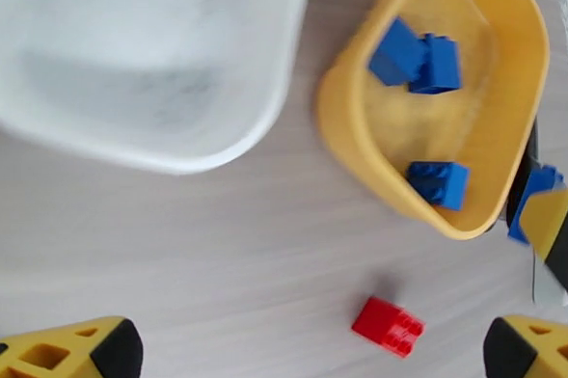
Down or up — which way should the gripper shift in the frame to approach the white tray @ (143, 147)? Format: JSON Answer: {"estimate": "up"}
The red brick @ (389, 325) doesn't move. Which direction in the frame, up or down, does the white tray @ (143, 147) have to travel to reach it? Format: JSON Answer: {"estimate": "down"}
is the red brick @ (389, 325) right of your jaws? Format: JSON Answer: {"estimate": true}
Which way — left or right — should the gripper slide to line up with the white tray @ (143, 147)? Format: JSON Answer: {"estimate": "left"}
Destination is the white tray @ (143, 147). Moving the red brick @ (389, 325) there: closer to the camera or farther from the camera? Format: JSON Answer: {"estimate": "closer"}
